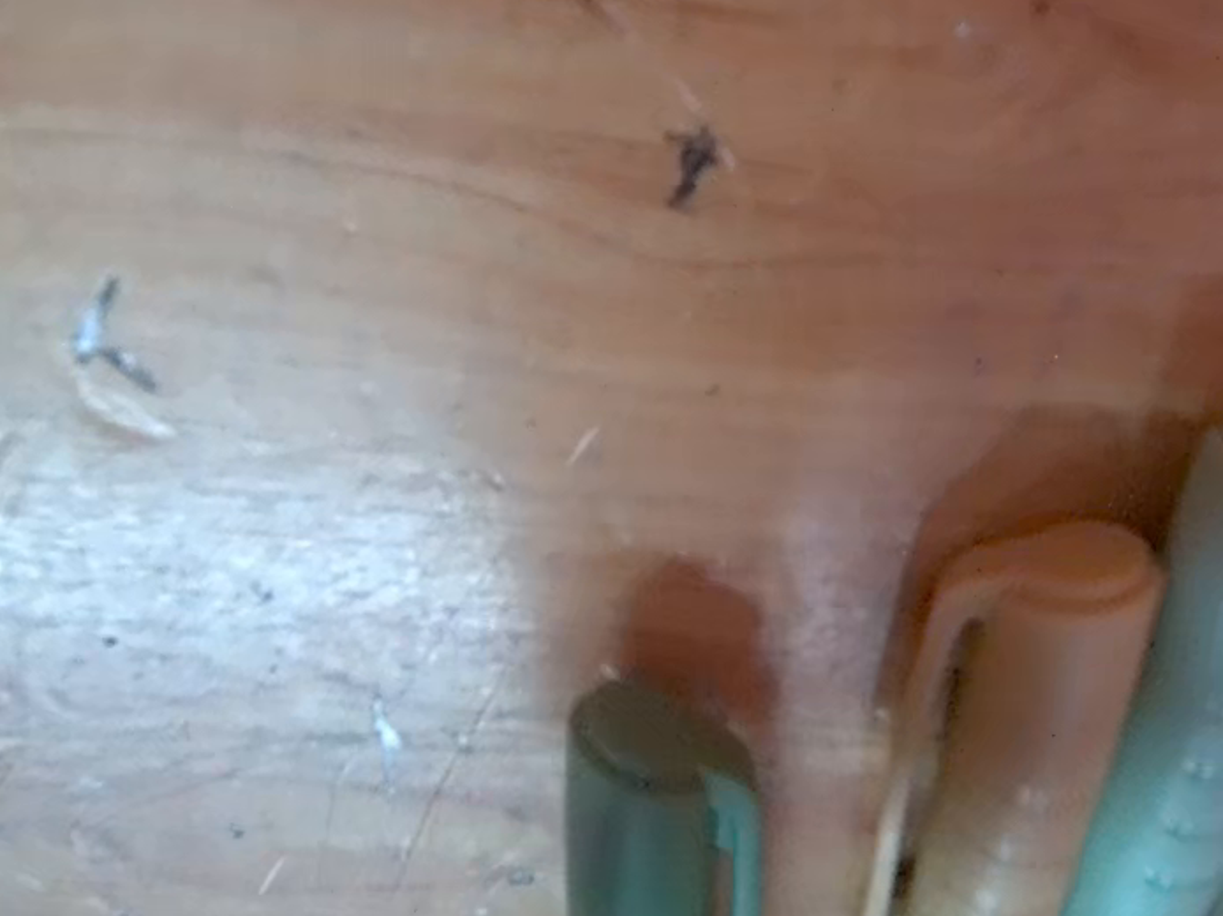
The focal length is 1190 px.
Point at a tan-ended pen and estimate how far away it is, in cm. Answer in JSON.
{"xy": [1037, 612], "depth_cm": 9.4}
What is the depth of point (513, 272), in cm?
9.0
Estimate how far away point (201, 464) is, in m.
0.098
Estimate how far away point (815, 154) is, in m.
0.086
